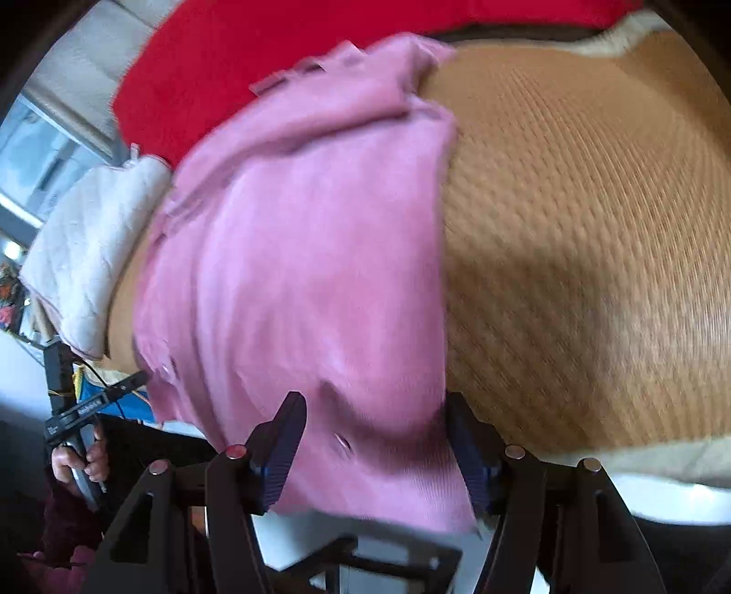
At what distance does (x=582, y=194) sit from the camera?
0.103 m

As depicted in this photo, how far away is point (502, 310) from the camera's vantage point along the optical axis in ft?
0.374

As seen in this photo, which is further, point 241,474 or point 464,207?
point 464,207

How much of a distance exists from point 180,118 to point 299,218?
0.694 m

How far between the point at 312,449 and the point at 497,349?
10.8 cm

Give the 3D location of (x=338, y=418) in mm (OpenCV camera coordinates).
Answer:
(-14, 48, 129)

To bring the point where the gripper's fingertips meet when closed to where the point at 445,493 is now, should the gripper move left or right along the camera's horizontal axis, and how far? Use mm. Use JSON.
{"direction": "right", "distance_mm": 34}

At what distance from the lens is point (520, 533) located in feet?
0.137

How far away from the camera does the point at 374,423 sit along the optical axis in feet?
0.386

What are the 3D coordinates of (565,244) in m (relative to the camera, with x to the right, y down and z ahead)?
(0.092, -0.034, 0.104)

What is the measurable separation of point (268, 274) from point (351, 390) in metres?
0.093

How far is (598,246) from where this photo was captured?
0.313 ft

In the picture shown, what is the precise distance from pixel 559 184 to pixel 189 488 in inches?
8.04

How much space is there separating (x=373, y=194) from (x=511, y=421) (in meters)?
0.134

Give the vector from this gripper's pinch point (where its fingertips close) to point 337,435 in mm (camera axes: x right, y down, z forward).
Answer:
(-16, 22, 1)

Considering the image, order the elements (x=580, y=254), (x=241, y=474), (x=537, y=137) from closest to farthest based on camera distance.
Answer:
(x=241, y=474) → (x=580, y=254) → (x=537, y=137)

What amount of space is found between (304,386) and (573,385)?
0.131 metres

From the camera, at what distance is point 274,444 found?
0.081 meters

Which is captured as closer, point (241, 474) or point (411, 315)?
point (241, 474)

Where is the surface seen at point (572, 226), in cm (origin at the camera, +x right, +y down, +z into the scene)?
(9.9, -4.4, 10.3)

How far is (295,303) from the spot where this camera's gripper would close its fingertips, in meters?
0.064

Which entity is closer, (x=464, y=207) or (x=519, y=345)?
(x=519, y=345)

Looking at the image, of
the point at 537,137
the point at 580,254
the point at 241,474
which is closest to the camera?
the point at 241,474

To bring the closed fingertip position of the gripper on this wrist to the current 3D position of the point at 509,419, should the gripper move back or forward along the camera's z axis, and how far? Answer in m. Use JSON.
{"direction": "back", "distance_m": 0.023}

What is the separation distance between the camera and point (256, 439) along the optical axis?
0.269 feet

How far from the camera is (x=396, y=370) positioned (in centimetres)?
11.4

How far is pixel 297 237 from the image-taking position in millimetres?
164
